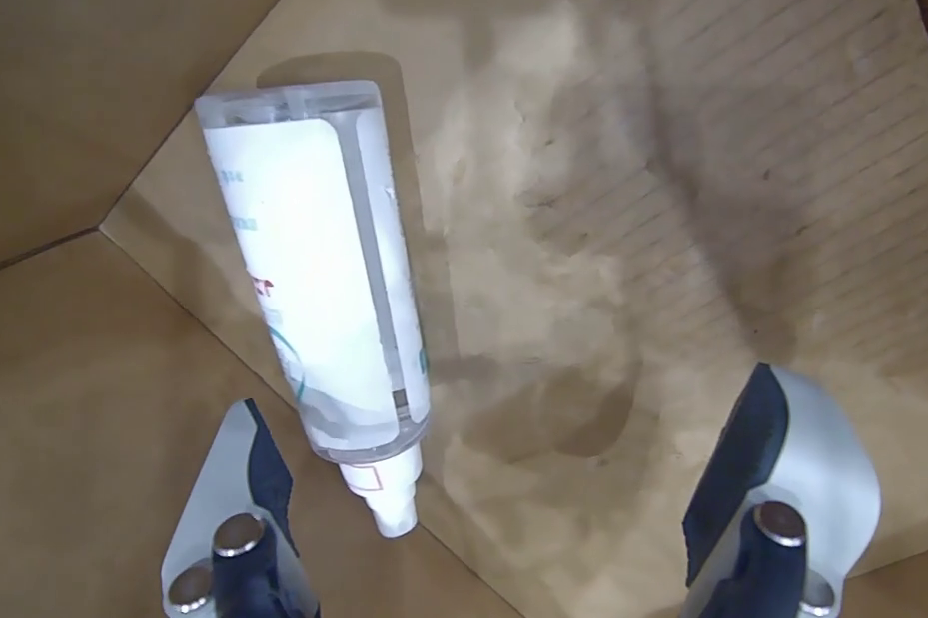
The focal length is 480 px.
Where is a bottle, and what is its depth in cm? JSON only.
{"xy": [302, 165], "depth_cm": 10.3}
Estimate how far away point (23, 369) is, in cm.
11.3
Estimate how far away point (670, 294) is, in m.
0.147
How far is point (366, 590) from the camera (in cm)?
16.7
